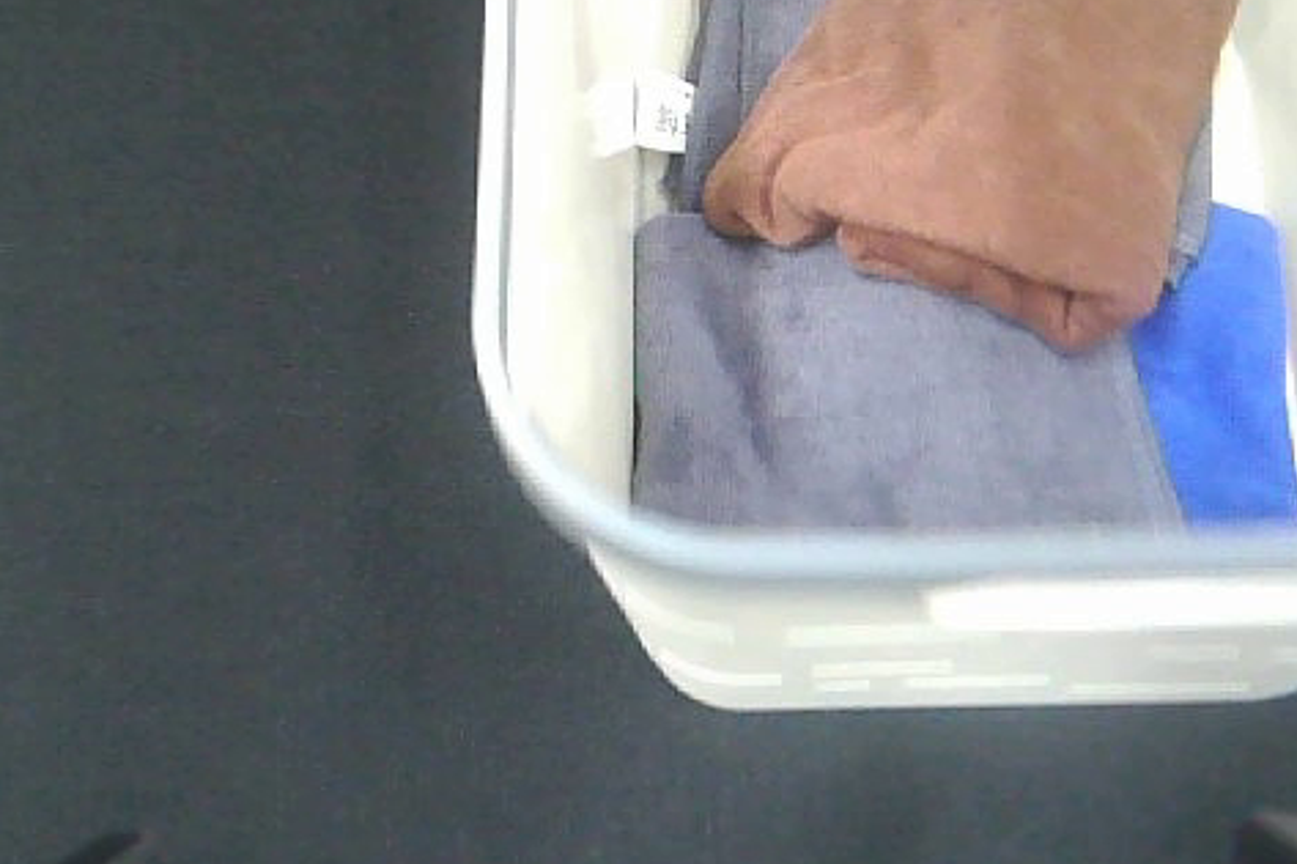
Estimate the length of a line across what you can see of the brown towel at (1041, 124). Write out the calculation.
Actual size ≈ 13.1 cm
Opposite edges: (789, 57), (1187, 163)
Size in pixels = sqrt((1187 - 789)^2 + (163 - 57)^2) = 412 px
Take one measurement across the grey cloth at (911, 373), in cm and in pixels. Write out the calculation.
Actual size ≈ 15.2 cm
Opposite edges: (638, 369), (1136, 377)
Size in pixels = sqrt((1136 - 638)^2 + (377 - 369)^2) = 498 px
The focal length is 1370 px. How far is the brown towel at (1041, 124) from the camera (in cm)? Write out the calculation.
Depth = focal length * actual size / size in pixels = 1370 * 13.1 / 412 = 43.6 cm
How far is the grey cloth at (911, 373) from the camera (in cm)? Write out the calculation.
Depth = focal length * actual size / size in pixels = 1370 * 15.2 / 498 = 41.8 cm
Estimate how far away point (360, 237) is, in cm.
50.5
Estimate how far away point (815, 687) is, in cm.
38.8
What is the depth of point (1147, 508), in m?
0.404
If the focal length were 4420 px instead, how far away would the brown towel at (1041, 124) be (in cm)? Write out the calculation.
Depth = focal length * actual size / size in pixels = 4420 * 13.1 / 412 = 140.5 cm
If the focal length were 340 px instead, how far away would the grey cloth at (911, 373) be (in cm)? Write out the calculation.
Depth = focal length * actual size / size in pixels = 340 * 15.2 / 498 = 10.4 cm
